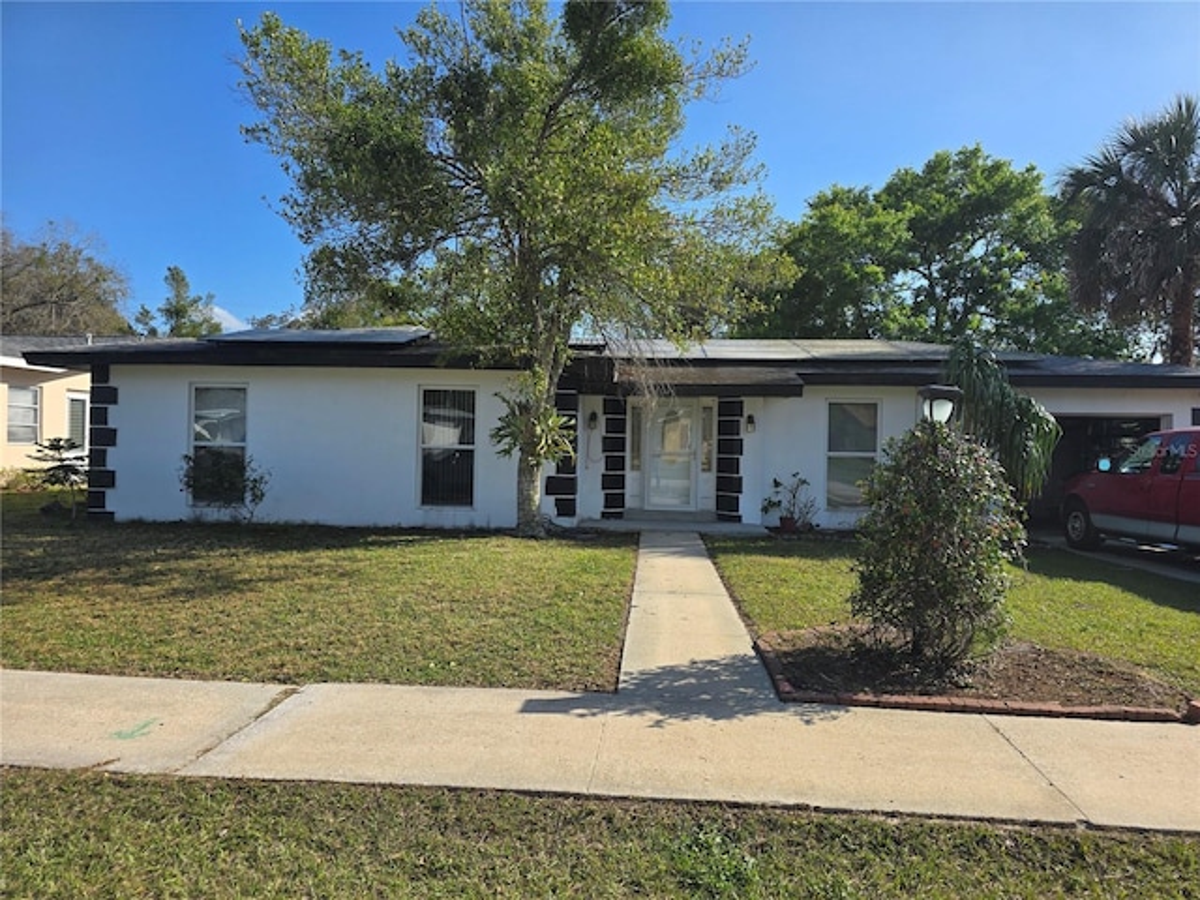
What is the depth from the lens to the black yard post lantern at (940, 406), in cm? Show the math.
Opposite edges: (918, 393), (962, 393)
Physical size across the line of sight ~ 32.7 cm
Apparent size = 962 - 918 = 44 px
Focal length ~ 740 px
Distance from the camera = focal length * physical size / apparent size = 740 * 32.7 / 44 = 550.0 cm
